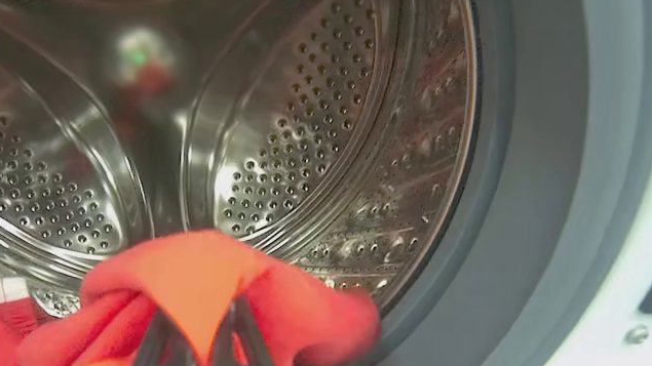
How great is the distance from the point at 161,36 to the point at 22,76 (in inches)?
5.37

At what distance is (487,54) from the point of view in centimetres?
20.3

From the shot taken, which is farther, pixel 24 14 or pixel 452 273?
pixel 24 14

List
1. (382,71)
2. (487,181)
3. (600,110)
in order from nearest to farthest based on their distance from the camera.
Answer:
(600,110) < (487,181) < (382,71)

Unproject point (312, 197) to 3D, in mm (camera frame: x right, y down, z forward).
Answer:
(-14, 16, 541)

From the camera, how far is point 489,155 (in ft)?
0.69

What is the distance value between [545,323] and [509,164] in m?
0.06

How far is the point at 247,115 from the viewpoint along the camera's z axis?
484mm

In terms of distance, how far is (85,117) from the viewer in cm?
44.8

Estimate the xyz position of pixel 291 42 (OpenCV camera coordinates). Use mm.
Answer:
(-33, -124, 471)

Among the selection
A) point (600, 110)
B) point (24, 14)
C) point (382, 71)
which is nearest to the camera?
point (600, 110)

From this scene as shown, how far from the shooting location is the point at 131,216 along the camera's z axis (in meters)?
0.48

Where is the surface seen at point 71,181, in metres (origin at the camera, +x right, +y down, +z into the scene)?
(-0.252, -0.005, 0.467)

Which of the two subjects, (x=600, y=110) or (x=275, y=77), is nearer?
(x=600, y=110)

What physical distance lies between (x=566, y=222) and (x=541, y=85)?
4.6 cm

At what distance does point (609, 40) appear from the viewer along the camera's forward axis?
162 mm

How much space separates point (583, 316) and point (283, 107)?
337mm

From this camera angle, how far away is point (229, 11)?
17.44 inches

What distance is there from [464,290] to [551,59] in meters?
0.09

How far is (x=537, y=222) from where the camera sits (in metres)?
0.19

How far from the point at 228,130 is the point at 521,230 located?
1.088ft

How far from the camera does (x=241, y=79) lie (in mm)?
468

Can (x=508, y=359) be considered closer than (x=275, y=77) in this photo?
Yes
